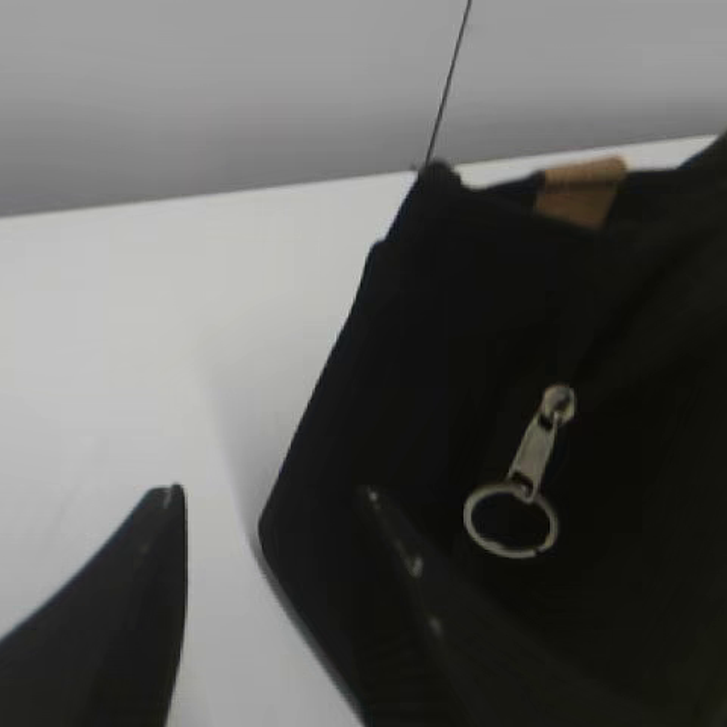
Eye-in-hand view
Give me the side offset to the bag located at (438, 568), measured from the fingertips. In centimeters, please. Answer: Close to 2.1 centimeters to the right.
